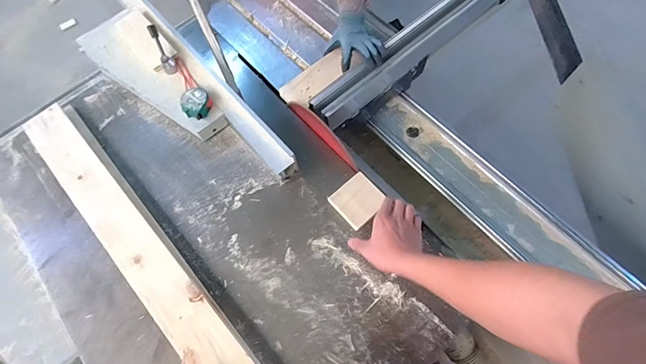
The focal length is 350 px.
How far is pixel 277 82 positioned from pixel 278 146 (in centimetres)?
23.3

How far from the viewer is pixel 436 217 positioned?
0.908 m

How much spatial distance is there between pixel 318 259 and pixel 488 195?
44.5 cm

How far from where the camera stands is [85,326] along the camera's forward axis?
2.214 ft

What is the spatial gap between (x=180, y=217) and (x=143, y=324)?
216 mm

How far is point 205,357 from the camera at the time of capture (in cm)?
61.5

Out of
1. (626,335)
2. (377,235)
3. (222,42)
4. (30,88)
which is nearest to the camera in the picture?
(626,335)

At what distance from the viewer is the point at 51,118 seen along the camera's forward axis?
807 mm

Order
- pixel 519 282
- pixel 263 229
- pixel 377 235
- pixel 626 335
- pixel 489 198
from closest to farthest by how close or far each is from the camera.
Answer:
pixel 626 335 < pixel 519 282 < pixel 377 235 < pixel 263 229 < pixel 489 198

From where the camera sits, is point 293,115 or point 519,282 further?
point 293,115

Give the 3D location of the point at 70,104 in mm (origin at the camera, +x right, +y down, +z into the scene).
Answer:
(-616, -190, 872)

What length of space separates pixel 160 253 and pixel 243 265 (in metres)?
0.160

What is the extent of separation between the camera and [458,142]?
910mm

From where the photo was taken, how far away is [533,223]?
813mm

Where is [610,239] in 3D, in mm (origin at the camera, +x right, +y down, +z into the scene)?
(1015, 202, 1240)

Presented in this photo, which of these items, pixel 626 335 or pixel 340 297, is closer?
pixel 626 335

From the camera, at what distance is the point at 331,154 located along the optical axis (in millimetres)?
809

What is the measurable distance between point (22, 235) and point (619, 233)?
1.702m

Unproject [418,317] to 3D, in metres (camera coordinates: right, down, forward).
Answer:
(0.177, 0.250, 0.655)

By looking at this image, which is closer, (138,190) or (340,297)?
(340,297)

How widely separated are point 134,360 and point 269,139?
486mm

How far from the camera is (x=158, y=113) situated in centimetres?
85.7

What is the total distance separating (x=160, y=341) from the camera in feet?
2.144
